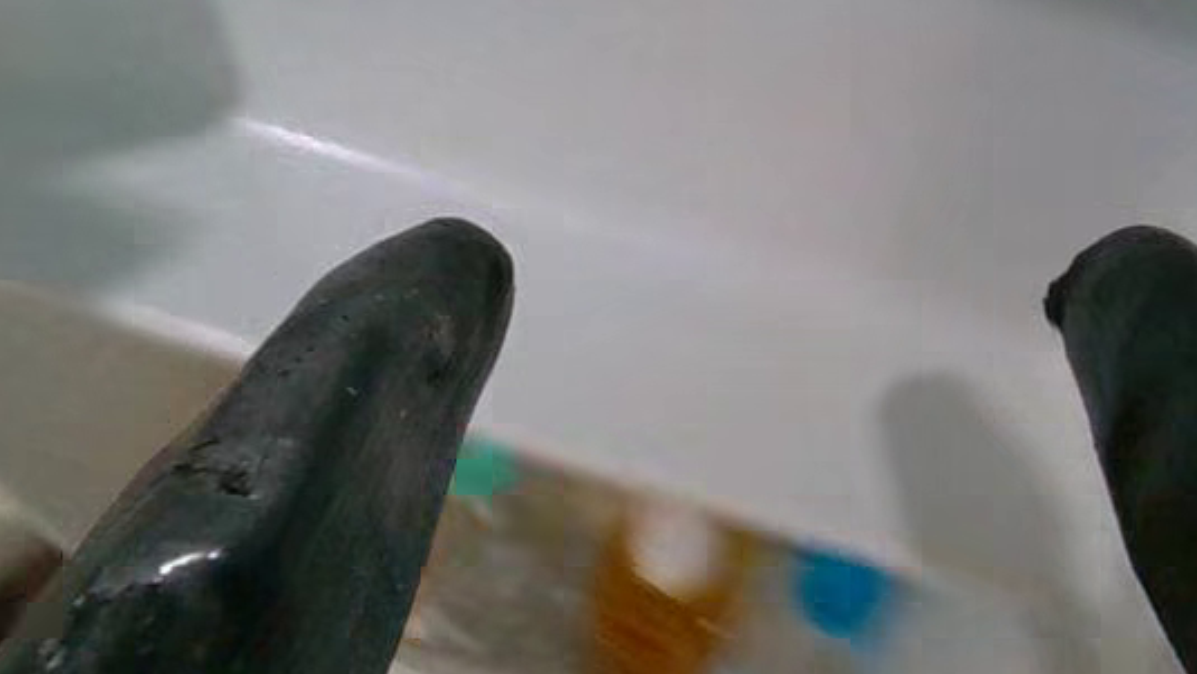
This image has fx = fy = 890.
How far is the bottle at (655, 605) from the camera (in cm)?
37.8
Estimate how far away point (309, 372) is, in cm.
6.5
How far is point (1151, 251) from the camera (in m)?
0.09
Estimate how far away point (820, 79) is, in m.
0.17
